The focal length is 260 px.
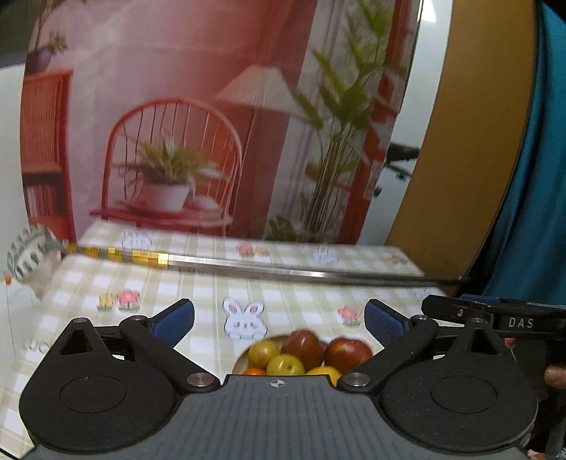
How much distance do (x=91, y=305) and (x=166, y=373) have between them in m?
0.415

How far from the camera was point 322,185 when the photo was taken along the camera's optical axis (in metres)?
0.864

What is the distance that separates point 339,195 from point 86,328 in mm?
891

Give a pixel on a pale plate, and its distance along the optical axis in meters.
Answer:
[240, 362], 0.325 meters

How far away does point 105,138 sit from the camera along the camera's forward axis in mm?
584

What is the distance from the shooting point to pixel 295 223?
0.915 meters

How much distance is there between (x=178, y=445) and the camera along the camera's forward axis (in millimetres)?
37

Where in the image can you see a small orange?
(254, 372)

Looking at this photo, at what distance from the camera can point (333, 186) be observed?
0.877m

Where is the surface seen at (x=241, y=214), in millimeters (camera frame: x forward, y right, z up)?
(846, -118, 79)

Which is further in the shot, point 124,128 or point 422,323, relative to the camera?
point 124,128

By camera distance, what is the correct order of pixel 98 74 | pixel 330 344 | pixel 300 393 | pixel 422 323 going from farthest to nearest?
pixel 98 74
pixel 330 344
pixel 422 323
pixel 300 393

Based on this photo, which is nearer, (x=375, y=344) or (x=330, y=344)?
(x=330, y=344)

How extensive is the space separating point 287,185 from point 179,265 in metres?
0.463

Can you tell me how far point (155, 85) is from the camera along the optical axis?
0.561 metres

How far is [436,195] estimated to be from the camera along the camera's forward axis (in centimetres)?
71.5

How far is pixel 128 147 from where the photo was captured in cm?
62.3

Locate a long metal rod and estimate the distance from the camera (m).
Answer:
(283, 271), 0.545 m

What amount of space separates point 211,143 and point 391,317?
704 millimetres

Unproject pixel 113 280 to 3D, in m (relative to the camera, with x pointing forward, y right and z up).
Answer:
(0.422, -0.309, -0.078)
